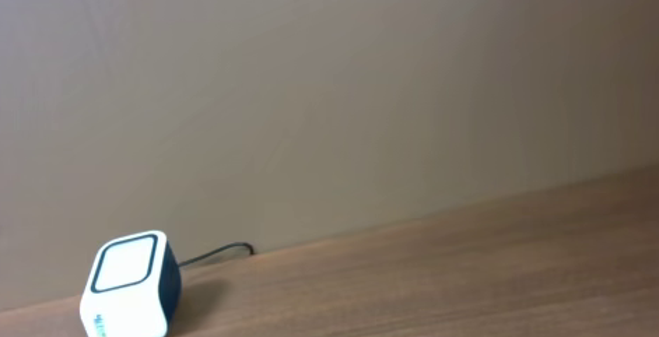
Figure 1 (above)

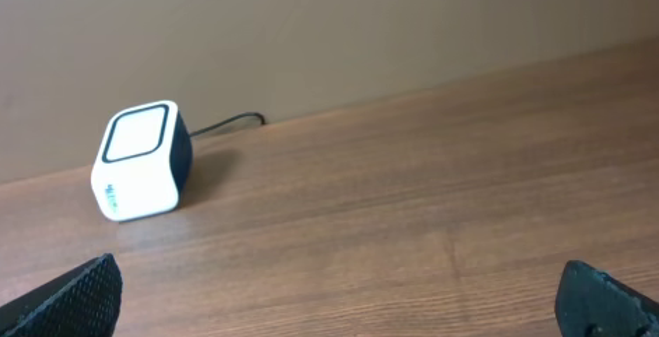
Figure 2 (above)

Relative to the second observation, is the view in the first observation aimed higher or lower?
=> higher
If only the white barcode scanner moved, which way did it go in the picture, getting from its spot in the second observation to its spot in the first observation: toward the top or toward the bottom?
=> toward the bottom
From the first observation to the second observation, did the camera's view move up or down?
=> down
